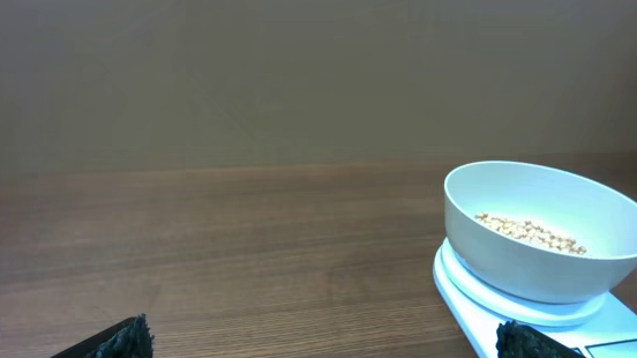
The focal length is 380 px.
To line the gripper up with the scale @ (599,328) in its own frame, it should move 216mm to the right and 149mm down.
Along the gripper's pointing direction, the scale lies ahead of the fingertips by 157mm.
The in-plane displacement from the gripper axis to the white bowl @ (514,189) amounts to 190mm to the right and 86mm down.
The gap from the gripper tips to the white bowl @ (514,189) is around 360mm.
